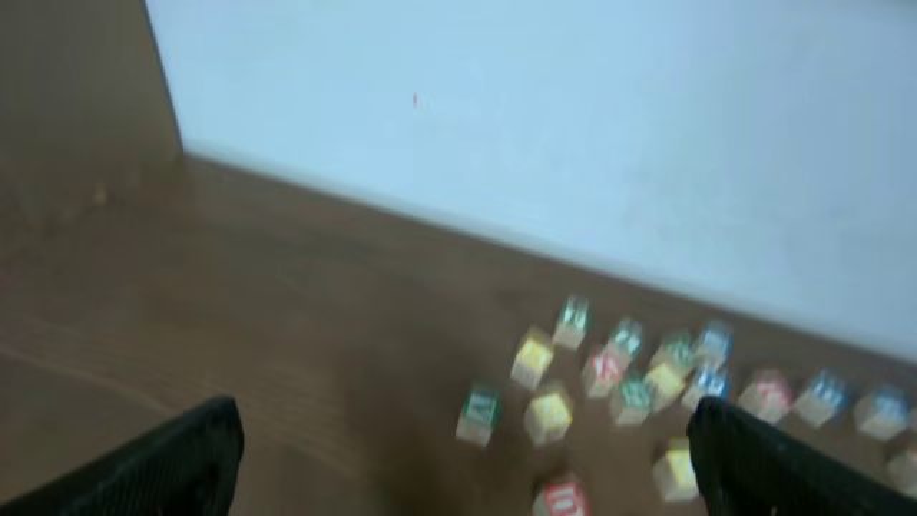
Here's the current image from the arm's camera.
Measured at the fingertips, my distance to the cube at (536, 350) is 38.5 centimeters.
